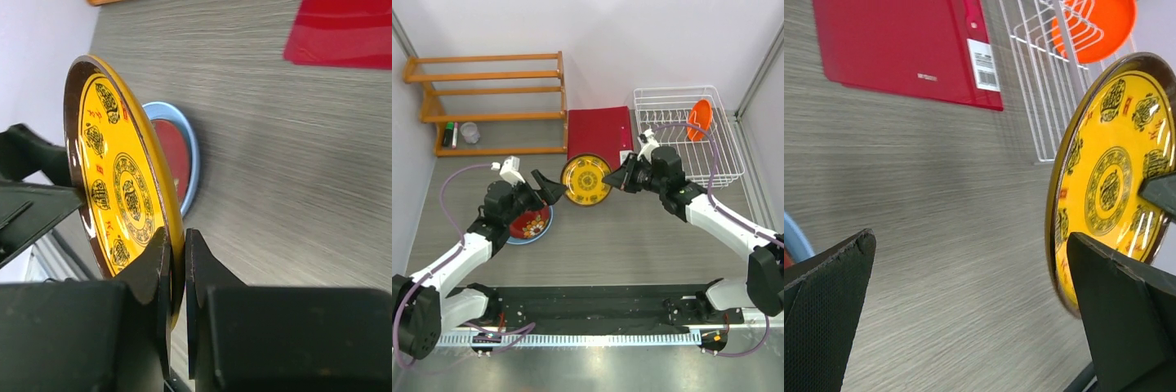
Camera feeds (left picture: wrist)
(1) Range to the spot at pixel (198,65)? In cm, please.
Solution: Somewhere near 42.7 centimetres.
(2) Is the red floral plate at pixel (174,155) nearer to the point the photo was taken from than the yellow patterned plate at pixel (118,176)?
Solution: no
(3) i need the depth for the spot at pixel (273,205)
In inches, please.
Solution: It's 12.9 inches away.
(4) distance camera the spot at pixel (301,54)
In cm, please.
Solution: About 32.2 centimetres from the camera.
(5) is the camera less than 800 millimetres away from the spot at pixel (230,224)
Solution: yes
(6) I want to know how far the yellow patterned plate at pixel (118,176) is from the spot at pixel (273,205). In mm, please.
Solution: I'd say 189 millimetres.
